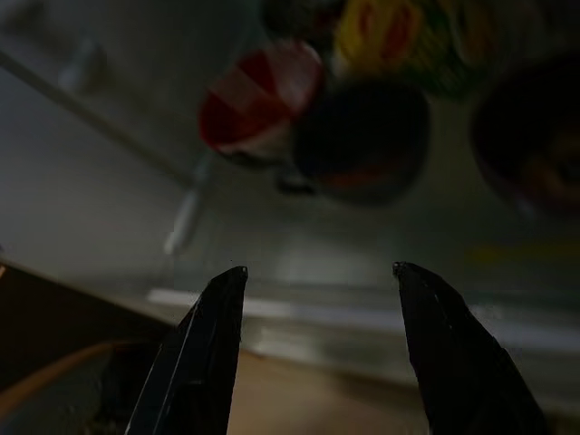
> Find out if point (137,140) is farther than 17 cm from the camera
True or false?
true
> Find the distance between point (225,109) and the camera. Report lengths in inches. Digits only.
14.5
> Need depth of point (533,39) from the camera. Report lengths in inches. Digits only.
9.5
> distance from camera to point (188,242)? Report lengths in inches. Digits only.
15.3
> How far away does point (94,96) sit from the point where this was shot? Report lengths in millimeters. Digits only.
312
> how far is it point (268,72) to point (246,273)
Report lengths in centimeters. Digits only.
30.6
